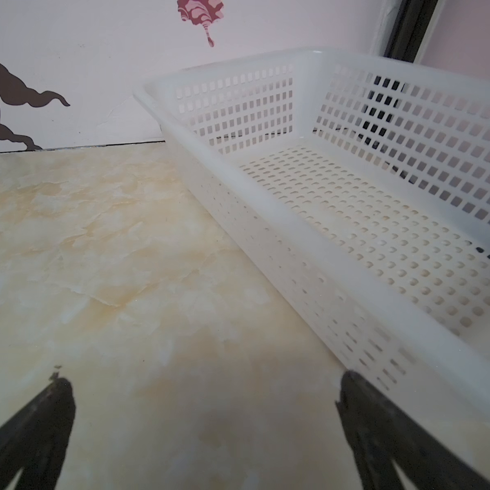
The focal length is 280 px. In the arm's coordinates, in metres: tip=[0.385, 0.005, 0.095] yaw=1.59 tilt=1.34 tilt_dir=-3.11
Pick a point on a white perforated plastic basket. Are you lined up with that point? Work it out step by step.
White perforated plastic basket: at (406, 189)
Going straight down, the gripper lands at: (211, 459)
Gap right in the picture ≈ 0.213 m
Gap up in the picture ≈ 0.211 m
Picture right, in the arm's axes = (cos(yaw), sin(yaw)) = (cos(1.59), sin(1.59)) = (-0.019, 1.000)
Picture up, in the arm's axes = (-sin(yaw), cos(yaw)) = (-1.000, -0.019)
Move = gap right × picture right + gap up × picture up = 0.213 × (-0.019, 1.000) + 0.211 × (-1.000, -0.019) = (-0.215, 0.209) m
Goal = tip + move = (0.385, 0.005) + (-0.215, 0.209) = (0.170, 0.214) m
Distance to move = √((-0.215)² + 0.209²) = 0.300 m
Lined up (within 0.02 m)? 0.300 ≥ 0.02, so no
